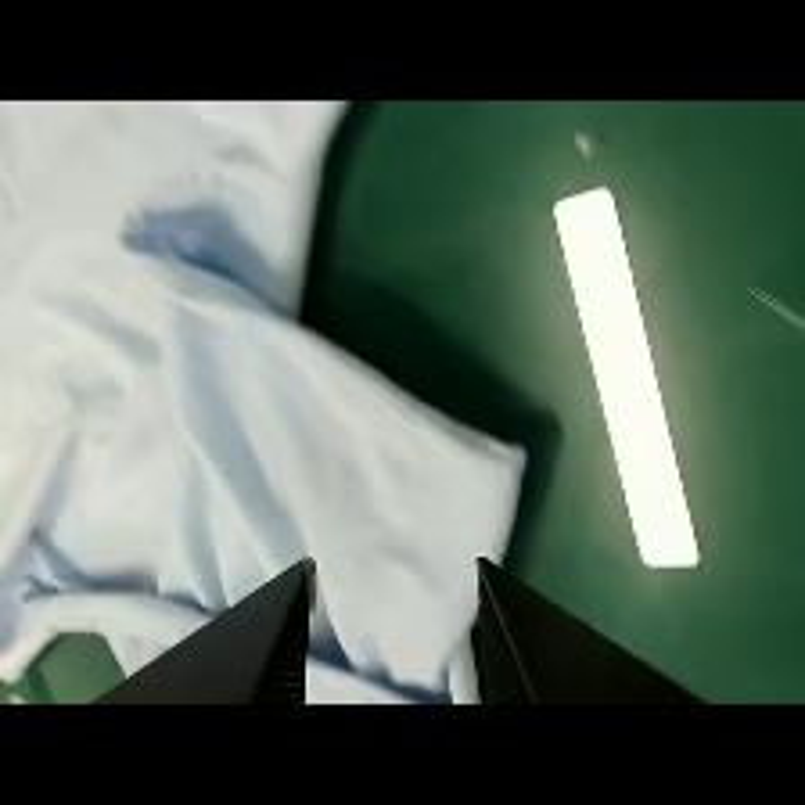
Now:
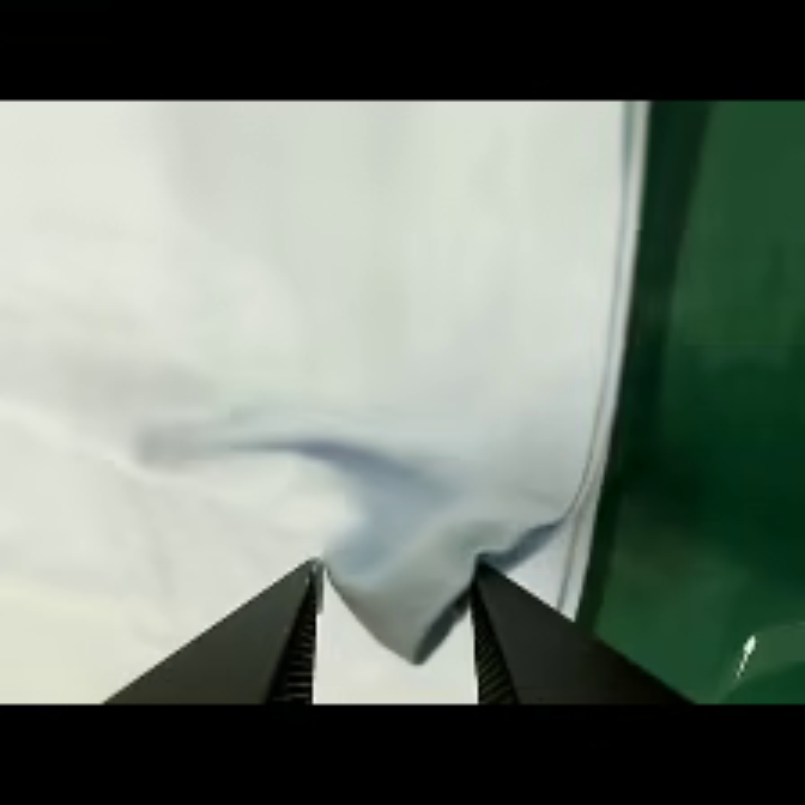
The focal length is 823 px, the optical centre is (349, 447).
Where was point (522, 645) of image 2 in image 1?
on the gripper
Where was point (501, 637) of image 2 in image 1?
on the gripper
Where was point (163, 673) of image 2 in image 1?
on the gripper
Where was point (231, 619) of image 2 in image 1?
on the gripper
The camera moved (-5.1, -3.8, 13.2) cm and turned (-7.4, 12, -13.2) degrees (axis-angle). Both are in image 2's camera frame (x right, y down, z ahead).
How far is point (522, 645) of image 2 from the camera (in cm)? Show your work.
Match in image 1: it moves with the camera, so can't triangulate
Depth ≈ 12.5 cm
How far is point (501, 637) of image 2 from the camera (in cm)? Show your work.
Match in image 1: it moves with the camera, so can't triangulate
Depth ≈ 13.2 cm
